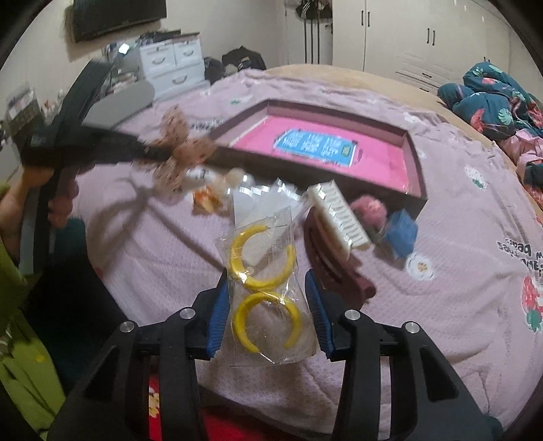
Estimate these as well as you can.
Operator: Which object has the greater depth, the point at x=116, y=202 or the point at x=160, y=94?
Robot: point at x=160, y=94
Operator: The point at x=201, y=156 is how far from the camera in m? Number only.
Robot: 0.234
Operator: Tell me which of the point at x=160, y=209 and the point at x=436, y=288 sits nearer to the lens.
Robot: point at x=436, y=288
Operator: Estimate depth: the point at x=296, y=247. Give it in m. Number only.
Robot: 0.191
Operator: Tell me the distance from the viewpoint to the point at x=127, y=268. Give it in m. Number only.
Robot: 0.182
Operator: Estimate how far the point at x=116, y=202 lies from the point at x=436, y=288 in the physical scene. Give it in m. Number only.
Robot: 0.412
